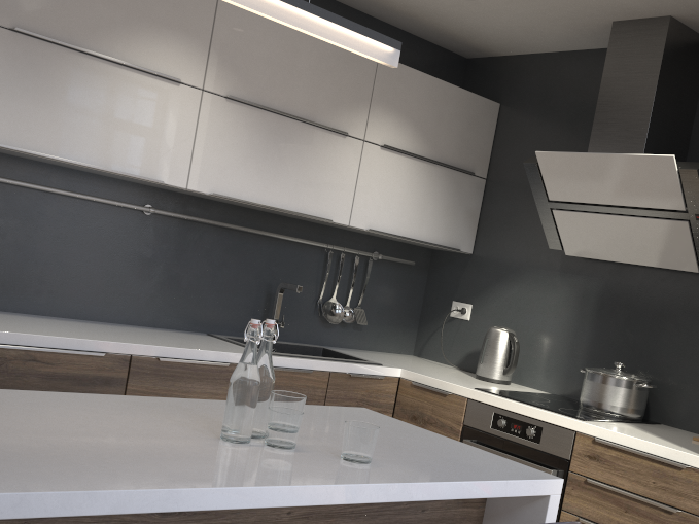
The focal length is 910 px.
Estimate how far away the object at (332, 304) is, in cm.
462.5
